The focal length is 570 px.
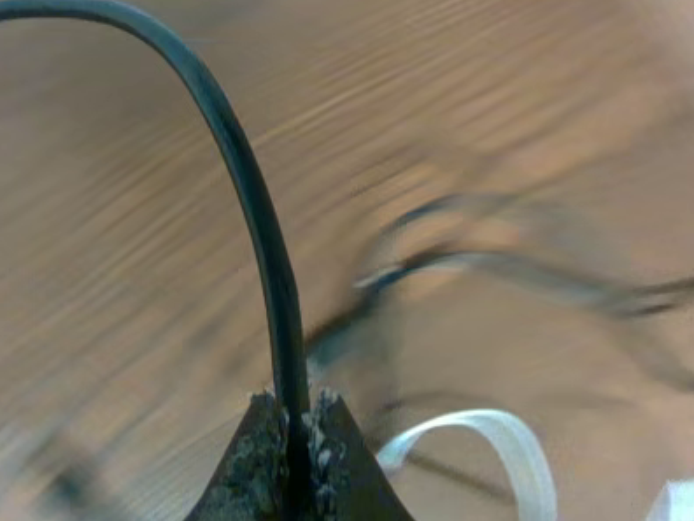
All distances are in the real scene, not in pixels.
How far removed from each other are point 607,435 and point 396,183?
186 mm

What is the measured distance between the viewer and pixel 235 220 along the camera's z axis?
299 millimetres

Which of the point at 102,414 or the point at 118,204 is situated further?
the point at 118,204

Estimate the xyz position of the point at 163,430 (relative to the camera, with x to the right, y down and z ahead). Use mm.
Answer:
(-89, 82, 269)

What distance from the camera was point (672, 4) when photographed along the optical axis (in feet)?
1.36

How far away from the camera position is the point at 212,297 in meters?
0.29

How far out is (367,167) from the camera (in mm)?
328

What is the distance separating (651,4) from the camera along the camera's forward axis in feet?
1.37

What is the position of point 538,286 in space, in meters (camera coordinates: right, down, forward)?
(0.111, 0.015, 0.346)

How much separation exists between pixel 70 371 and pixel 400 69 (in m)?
0.25

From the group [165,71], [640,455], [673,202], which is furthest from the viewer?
[673,202]

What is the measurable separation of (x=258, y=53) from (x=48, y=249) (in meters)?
0.16

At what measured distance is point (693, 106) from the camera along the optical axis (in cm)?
40.8

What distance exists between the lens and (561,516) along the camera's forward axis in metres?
0.32

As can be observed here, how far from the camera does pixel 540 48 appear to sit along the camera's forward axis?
0.38m

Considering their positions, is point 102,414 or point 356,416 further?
point 356,416

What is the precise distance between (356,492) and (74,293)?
0.791ft

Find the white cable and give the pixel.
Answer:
(495, 441)
